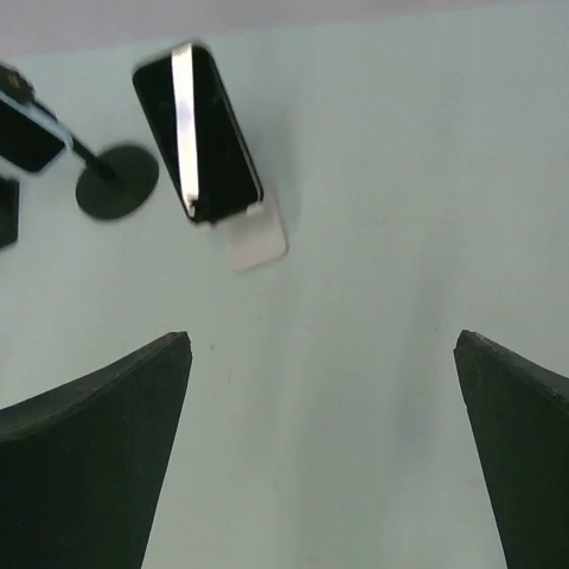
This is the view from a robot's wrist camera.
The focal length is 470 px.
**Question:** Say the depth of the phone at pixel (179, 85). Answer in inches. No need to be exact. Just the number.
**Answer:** 16

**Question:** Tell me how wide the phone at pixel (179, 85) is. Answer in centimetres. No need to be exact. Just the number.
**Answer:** 7

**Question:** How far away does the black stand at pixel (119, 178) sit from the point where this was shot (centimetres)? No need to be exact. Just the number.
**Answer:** 56

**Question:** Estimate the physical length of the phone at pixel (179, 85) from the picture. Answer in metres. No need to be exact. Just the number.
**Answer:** 0.15

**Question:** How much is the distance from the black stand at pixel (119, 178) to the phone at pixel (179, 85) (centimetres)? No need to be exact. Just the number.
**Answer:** 21

